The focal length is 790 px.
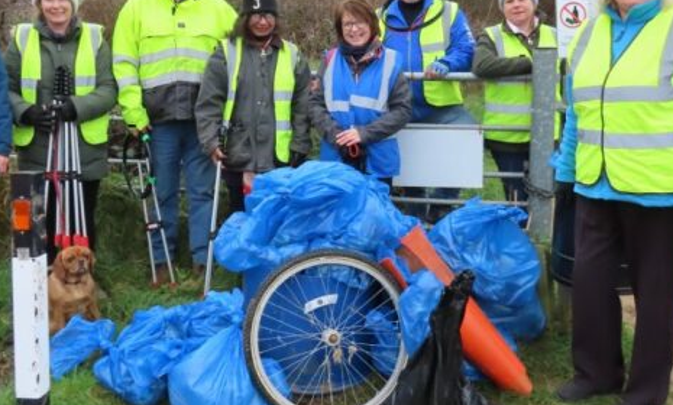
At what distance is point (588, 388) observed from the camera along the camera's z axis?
3643mm

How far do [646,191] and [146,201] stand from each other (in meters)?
3.33

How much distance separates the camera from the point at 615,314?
3597mm

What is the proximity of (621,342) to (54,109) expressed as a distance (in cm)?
331

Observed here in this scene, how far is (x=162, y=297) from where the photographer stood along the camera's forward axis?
4901 mm

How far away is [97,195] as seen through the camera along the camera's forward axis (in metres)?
5.39

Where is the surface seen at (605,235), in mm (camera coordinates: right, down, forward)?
(1174, 142, 3492)

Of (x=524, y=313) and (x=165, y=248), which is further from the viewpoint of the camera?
(x=165, y=248)

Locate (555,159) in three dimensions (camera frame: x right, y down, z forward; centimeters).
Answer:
(105, -21, 385)

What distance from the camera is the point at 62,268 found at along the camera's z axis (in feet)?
14.0

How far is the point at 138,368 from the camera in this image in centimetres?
352

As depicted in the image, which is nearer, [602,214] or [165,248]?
[602,214]

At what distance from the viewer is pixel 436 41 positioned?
4.93 m

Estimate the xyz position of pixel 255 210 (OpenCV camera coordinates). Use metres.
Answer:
(-0.37, 0.04, 3.63)

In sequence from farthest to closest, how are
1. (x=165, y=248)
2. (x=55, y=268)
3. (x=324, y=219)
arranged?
(x=165, y=248) > (x=55, y=268) > (x=324, y=219)

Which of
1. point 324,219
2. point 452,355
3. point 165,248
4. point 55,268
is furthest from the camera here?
point 165,248

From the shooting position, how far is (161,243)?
5211 millimetres

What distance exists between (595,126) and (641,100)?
23 centimetres

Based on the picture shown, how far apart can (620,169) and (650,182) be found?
0.43 feet

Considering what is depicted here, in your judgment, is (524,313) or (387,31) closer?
(524,313)

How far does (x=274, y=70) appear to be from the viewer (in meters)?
4.62

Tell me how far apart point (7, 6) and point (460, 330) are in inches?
233

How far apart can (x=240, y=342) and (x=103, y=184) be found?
108 inches
